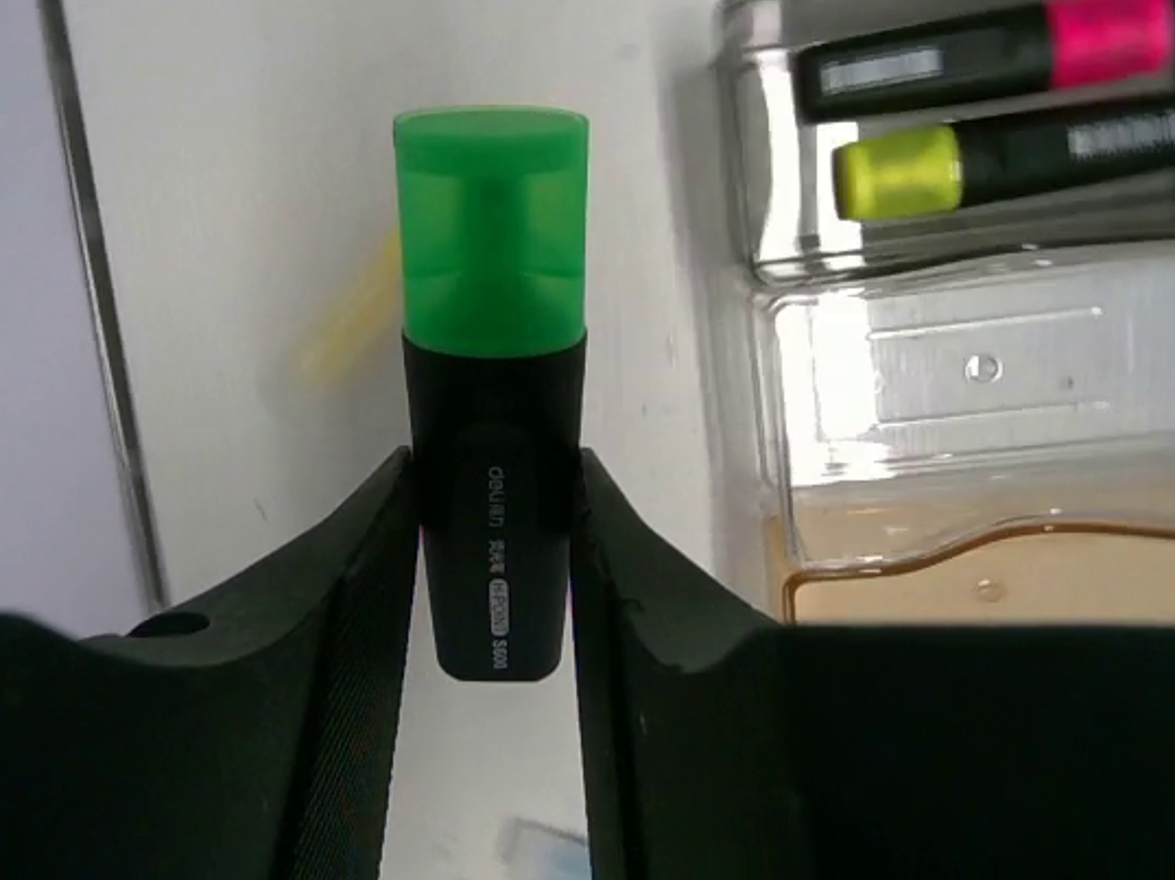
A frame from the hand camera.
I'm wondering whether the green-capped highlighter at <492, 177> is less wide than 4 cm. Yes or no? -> yes
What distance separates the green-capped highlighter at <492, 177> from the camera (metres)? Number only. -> 0.109
